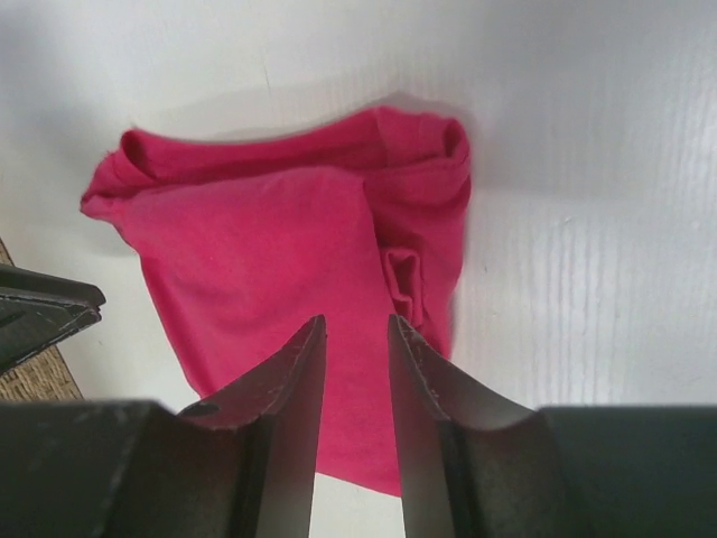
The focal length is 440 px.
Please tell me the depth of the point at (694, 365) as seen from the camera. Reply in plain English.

The depth is 167 millimeters.

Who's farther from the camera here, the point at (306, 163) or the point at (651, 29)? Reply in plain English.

The point at (306, 163) is the more distant one.

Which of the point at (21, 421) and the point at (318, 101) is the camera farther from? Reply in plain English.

The point at (318, 101) is the farther one.

